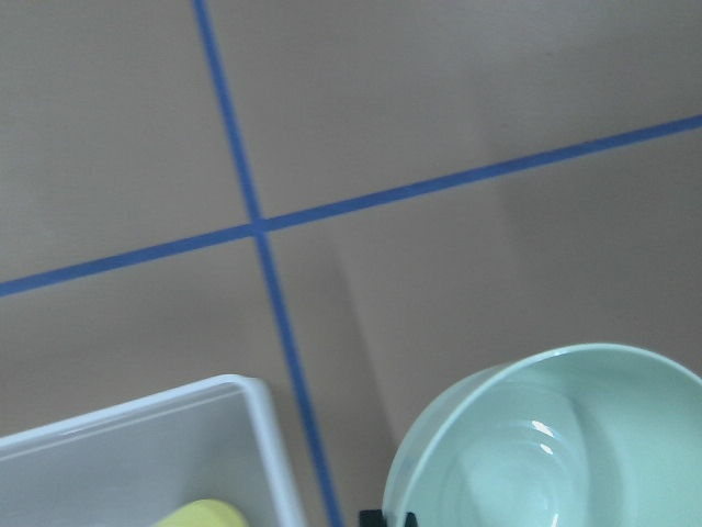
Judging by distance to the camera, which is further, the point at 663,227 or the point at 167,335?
the point at 663,227

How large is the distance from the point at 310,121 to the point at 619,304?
27.3 cm

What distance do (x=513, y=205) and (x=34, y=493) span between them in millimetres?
402

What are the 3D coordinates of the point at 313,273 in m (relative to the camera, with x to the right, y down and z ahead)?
(-0.029, 0.006, 0.379)

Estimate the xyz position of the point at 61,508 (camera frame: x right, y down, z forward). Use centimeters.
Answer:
(-20.0, 16.7, 35.0)

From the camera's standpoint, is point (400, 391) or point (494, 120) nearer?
point (400, 391)

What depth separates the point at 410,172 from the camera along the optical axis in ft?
1.286

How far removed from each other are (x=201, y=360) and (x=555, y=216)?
0.286 m

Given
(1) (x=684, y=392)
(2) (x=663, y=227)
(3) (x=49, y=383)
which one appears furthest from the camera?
(2) (x=663, y=227)

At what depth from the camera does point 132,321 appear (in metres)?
0.369

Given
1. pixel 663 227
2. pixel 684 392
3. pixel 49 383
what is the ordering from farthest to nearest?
pixel 663 227, pixel 49 383, pixel 684 392

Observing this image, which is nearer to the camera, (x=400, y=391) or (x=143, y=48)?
(x=400, y=391)

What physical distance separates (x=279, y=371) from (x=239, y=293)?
6.4cm

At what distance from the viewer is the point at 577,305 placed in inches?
15.13

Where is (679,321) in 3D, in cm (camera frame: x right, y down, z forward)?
(24.9, 4.1, 38.6)

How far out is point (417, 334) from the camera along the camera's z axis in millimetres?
377

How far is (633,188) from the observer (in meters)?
0.397

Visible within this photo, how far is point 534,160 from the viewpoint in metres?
0.397

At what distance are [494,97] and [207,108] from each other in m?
0.223

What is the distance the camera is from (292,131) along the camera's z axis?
0.392 metres

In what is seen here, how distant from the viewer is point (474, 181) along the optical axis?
0.393 meters

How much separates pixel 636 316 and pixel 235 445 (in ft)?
1.022

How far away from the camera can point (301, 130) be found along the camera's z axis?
1.288ft
